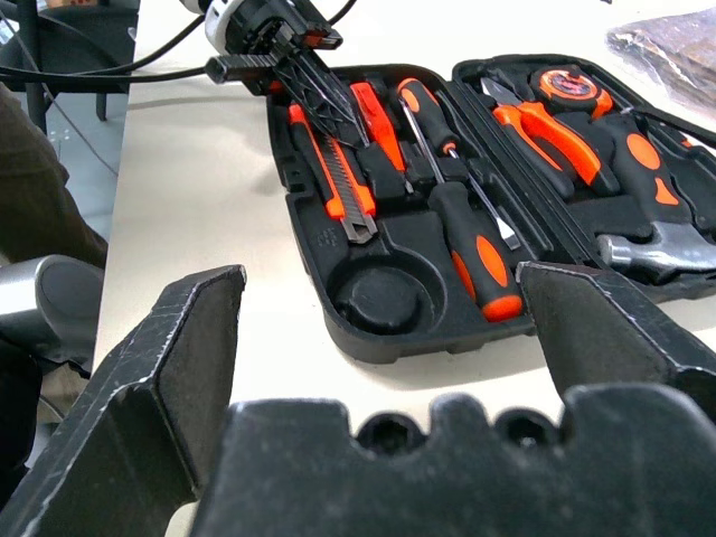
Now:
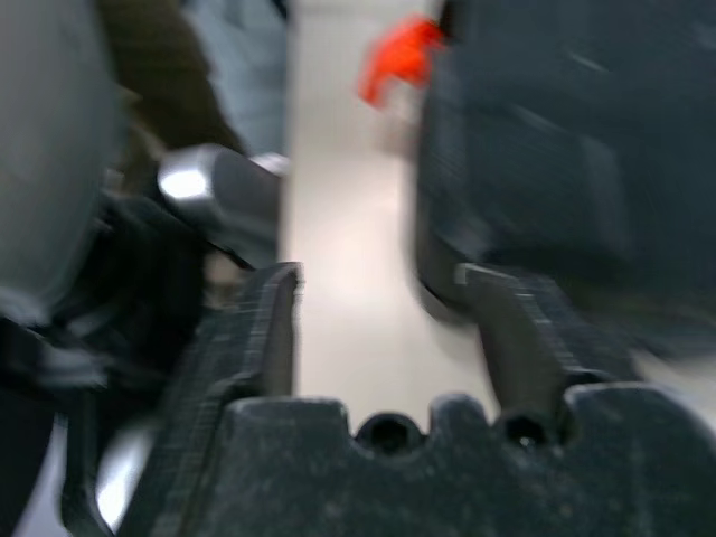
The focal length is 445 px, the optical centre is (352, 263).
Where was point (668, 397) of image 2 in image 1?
on the gripper
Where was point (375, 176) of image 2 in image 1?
hidden
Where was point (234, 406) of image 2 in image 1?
on the gripper
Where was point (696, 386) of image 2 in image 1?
hidden
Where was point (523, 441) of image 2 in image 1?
on the gripper
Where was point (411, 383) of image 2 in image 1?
hidden
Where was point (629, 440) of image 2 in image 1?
on the gripper
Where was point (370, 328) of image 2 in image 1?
hidden
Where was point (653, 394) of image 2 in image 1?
on the gripper
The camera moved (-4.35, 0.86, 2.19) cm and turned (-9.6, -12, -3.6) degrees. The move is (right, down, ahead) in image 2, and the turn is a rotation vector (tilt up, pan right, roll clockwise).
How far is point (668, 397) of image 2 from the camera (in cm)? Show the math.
Match in image 1: it moves with the camera, so can't triangulate
Estimated depth ≈ 6.1 cm
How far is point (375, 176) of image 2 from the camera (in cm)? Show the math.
Match in image 1: hidden, so can't triangulate
Estimated depth ≈ 22.4 cm
